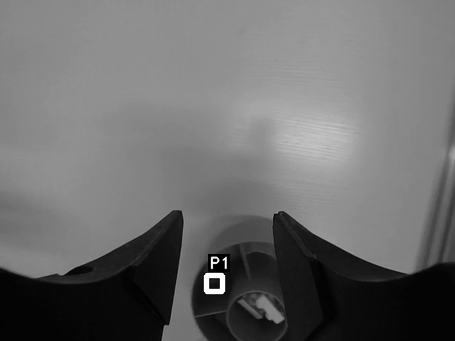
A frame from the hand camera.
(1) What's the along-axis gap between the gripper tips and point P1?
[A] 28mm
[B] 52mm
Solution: B
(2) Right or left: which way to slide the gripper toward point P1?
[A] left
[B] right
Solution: A
